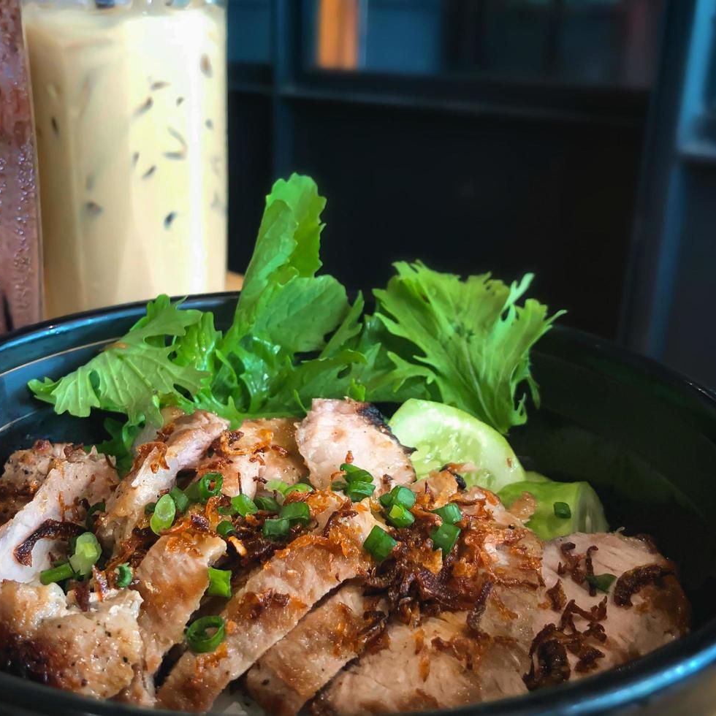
sensor-to-cucumber slice at (x=454, y=443) distance ... 224 mm
the green vegetable garnish at (x=313, y=347) distance to camera ... 237 mm
the seared pork slice at (x=17, y=533) observed depth ... 188 mm
viewer distance to the green lettuce leaf at (x=467, y=337) ... 238 mm
pixel (x=471, y=399) range from camera ... 235 mm
estimated 3D distance, the seared pork slice at (x=17, y=533) to the green lettuce leaf at (x=467, y=337) ... 95 mm
